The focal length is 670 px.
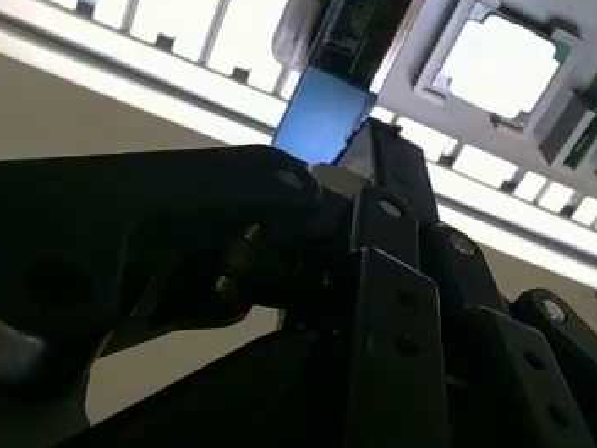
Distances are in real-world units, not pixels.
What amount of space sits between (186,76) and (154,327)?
26.5 centimetres

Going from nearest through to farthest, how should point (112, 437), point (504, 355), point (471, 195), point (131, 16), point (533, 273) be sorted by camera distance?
point (112, 437), point (504, 355), point (131, 16), point (471, 195), point (533, 273)

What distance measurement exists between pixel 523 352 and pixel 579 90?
0.873 feet

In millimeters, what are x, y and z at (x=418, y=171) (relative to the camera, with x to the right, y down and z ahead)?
(27, -12, 150)

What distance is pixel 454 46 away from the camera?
30.4 centimetres

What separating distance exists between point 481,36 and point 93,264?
0.262 metres

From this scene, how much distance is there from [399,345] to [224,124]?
0.940 ft

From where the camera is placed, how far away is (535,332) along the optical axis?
3.99 inches

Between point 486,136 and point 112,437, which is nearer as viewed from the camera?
point 112,437

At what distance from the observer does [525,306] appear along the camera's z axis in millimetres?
115

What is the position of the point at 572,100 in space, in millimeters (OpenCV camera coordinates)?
(137, -61, 321)

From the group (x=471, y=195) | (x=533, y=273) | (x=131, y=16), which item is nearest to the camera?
(x=131, y=16)

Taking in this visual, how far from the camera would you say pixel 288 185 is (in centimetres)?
11.2

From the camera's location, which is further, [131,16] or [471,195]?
[471,195]

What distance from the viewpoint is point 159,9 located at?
330 millimetres

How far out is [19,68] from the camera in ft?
1.173

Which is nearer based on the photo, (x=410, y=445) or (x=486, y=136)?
(x=410, y=445)

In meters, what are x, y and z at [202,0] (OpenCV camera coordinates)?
(-0.047, -0.108, 0.325)

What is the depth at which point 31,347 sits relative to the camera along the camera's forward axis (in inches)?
2.72

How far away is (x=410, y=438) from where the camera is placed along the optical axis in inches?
2.82

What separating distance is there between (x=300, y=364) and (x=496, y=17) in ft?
0.834

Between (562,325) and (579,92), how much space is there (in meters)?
0.246

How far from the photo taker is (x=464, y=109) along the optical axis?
1.095 ft
